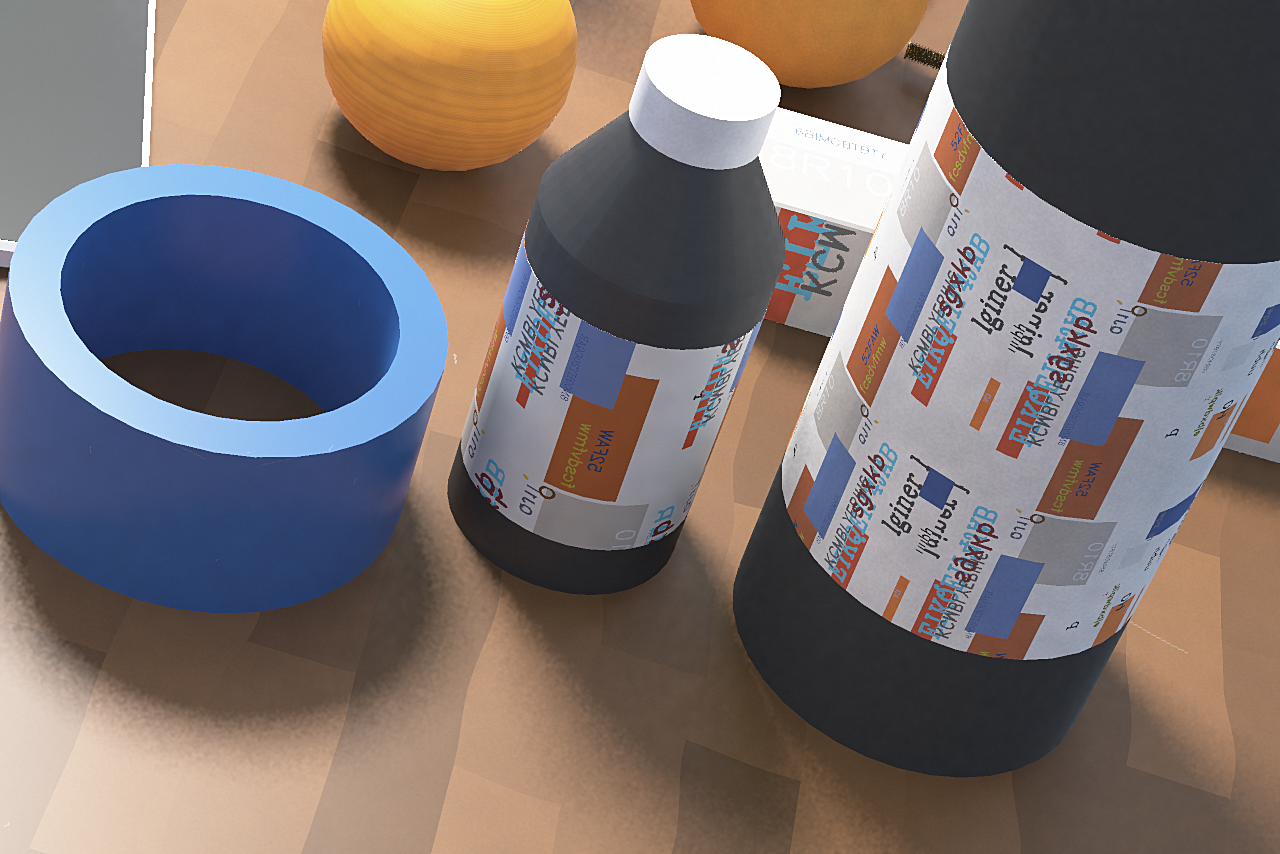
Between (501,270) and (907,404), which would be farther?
(501,270)

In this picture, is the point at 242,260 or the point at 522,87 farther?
the point at 522,87

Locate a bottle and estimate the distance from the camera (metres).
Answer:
(625, 328), 0.652 metres

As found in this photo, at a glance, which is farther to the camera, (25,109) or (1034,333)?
(25,109)

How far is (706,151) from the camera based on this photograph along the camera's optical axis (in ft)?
2.088

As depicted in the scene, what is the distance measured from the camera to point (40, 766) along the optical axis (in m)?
0.625

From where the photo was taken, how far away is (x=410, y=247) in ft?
2.569

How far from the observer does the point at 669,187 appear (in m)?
0.642

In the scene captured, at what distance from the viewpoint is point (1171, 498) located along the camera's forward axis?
648 mm

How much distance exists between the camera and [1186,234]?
58.9 cm

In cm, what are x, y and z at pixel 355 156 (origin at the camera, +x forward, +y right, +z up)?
(80.5, -7.6, 7.2)

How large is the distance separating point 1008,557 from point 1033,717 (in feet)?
0.185

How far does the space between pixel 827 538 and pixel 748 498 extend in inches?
3.07

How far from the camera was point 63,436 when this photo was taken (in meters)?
0.648

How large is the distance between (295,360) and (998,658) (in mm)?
185

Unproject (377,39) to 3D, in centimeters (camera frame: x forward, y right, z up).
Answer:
(77.1, -6.7, 9.8)

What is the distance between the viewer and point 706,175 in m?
0.642

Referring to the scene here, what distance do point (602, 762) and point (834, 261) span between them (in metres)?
0.176
